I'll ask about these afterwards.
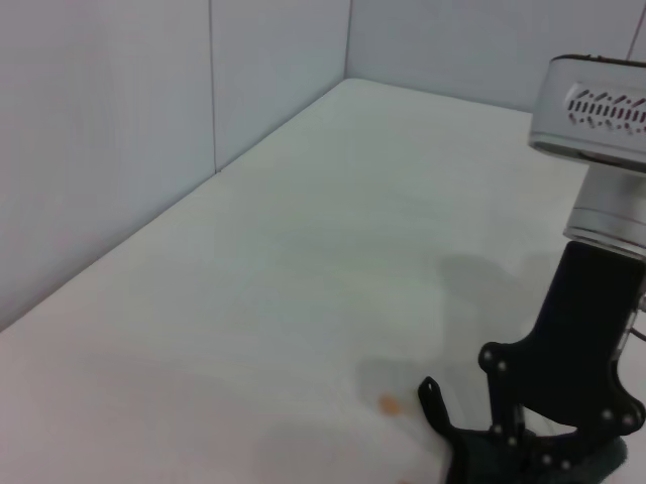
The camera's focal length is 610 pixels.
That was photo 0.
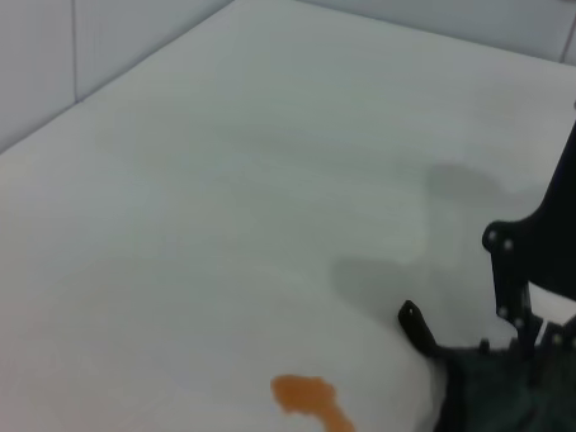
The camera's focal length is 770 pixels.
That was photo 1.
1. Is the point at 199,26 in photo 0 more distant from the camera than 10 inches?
yes
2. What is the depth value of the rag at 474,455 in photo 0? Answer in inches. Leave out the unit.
15
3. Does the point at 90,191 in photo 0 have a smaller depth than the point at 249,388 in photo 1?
no
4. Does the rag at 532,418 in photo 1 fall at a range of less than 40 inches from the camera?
yes
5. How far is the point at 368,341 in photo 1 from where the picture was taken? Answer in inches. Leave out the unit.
19
